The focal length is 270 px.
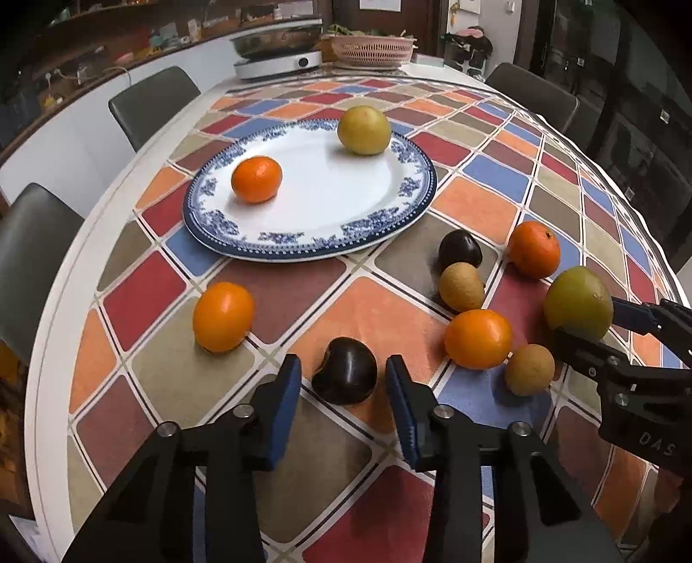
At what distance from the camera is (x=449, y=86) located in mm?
453

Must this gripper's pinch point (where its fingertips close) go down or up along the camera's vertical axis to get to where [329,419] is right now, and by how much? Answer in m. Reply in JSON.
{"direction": "down", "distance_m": 0.024}

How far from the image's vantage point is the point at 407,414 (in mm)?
79

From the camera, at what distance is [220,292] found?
122 millimetres

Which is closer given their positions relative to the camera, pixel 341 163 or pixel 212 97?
pixel 341 163

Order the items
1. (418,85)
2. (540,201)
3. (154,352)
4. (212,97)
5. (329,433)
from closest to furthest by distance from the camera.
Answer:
(329,433), (154,352), (540,201), (418,85), (212,97)

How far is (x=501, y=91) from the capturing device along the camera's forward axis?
52.5 centimetres

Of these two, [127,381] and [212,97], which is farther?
[212,97]

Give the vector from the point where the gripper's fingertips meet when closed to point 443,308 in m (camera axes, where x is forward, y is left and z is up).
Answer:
(0.014, -0.057, 0.027)

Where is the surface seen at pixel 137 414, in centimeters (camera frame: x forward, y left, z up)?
(11.1, 12.2, -7.1)

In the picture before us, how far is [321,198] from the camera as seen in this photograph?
0.637ft

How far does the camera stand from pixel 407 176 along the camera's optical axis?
199mm

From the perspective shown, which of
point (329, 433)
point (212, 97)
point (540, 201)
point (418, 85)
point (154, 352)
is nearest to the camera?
point (329, 433)

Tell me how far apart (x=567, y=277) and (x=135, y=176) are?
474mm

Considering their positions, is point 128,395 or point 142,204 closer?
point 128,395

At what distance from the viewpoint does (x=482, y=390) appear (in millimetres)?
118

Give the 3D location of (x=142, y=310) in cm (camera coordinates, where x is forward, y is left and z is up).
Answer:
(14.8, 14.1, -1.1)

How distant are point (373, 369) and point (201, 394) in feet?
0.301

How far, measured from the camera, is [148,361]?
129 mm

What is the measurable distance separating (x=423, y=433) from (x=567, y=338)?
106mm

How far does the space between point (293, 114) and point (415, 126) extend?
172mm

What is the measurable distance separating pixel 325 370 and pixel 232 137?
0.325 m

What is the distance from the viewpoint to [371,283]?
15.5 cm

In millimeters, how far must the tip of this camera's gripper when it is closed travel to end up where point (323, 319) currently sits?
27

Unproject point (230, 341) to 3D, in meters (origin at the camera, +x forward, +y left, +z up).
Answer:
(0.122, 0.056, -0.023)

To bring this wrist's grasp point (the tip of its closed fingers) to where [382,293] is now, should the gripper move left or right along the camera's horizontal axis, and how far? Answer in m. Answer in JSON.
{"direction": "right", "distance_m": 0.022}

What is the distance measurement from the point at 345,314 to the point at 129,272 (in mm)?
182
